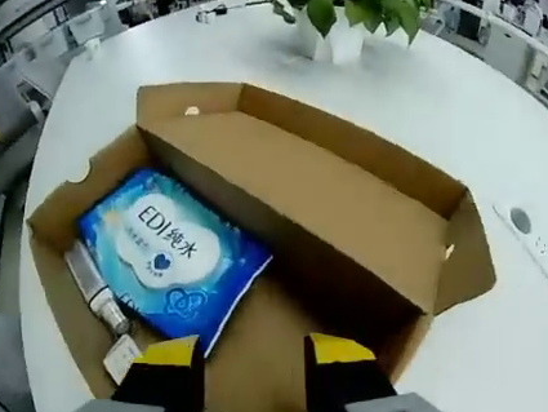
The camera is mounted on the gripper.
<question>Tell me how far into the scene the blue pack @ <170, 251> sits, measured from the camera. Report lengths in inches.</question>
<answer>approx. 8.3 inches</answer>
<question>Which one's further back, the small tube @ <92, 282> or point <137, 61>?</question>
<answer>point <137, 61></answer>
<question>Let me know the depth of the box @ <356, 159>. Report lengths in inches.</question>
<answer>approx. 10.7 inches</answer>
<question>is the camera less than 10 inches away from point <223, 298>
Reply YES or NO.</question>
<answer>YES</answer>
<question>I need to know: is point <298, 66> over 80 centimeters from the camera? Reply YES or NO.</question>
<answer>NO</answer>
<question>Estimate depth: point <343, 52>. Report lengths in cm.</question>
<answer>approx. 46.7 centimeters</answer>
